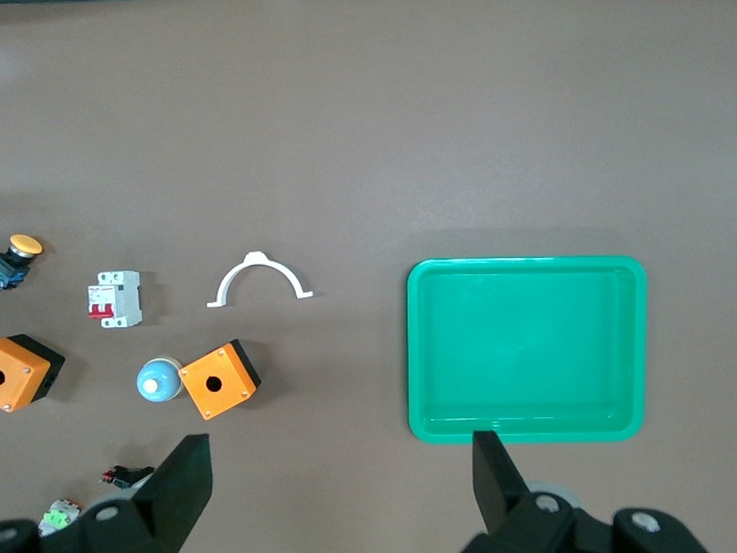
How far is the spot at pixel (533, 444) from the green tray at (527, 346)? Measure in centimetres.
14.7 cm
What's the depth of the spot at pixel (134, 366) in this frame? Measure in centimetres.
65.9 cm
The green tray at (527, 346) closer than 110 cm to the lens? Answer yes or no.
yes
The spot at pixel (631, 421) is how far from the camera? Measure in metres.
0.622 m
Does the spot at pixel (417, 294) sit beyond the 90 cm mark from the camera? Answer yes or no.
no
